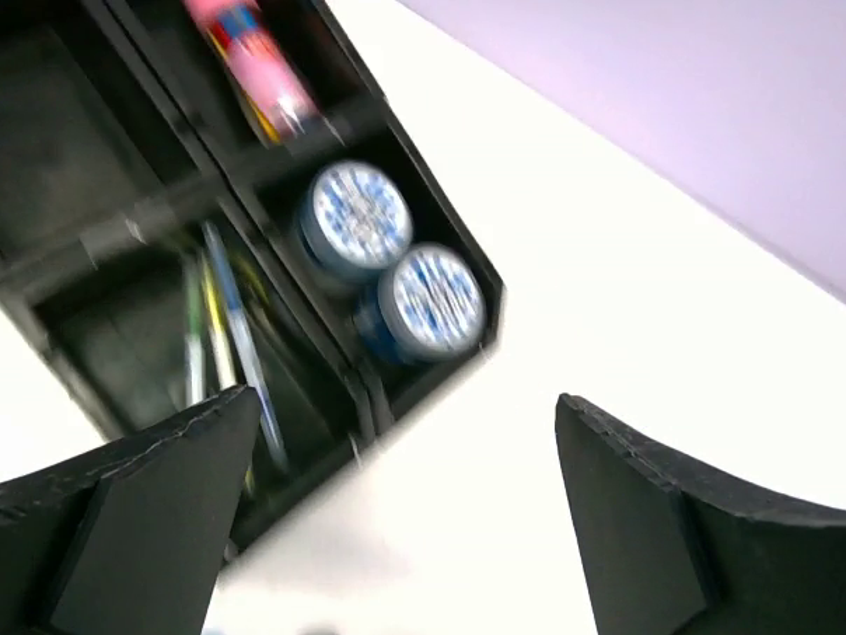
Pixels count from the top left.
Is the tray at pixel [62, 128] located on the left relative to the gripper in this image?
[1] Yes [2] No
[1]
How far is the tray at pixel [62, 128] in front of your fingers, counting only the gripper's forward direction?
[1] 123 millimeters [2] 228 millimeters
[2]
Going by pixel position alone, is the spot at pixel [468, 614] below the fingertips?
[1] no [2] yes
[2]
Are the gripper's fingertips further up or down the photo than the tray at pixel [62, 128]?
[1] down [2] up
[1]
